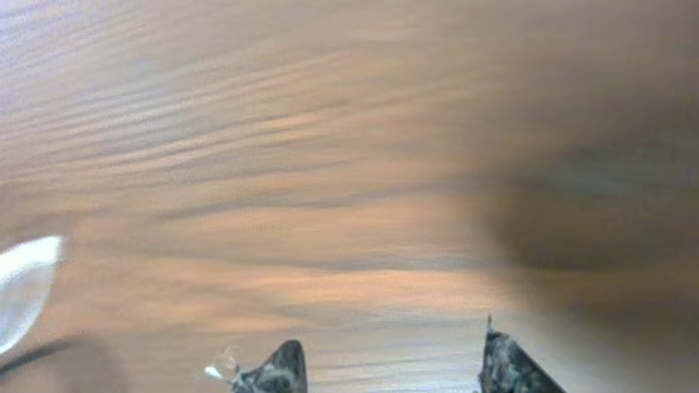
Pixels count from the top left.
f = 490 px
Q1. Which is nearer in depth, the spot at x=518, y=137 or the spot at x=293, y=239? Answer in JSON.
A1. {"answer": "spot at x=518, y=137"}

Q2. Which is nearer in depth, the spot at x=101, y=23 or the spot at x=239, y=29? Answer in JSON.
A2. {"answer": "spot at x=239, y=29"}

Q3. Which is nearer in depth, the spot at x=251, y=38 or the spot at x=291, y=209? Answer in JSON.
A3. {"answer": "spot at x=291, y=209"}

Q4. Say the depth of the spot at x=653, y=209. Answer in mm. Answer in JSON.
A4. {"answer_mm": 145}

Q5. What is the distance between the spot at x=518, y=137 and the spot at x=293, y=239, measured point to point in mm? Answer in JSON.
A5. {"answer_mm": 100}

